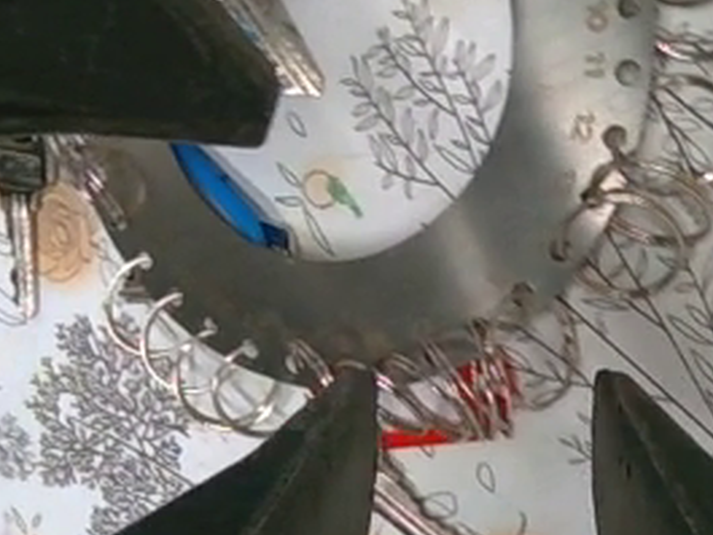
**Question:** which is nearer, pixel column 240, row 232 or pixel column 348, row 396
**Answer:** pixel column 348, row 396

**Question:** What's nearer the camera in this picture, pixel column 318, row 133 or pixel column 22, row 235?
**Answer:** pixel column 318, row 133

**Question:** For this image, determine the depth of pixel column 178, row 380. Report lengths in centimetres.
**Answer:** around 25.8 cm

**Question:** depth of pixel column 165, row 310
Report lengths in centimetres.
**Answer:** around 25.3 cm

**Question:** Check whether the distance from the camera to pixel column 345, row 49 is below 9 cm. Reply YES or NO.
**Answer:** NO

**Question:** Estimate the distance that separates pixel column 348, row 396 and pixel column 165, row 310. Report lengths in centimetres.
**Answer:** around 12.9 cm

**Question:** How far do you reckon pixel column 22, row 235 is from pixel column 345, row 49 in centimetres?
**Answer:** around 10.7 cm

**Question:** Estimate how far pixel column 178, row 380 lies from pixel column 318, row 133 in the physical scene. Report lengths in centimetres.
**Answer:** around 7.3 cm

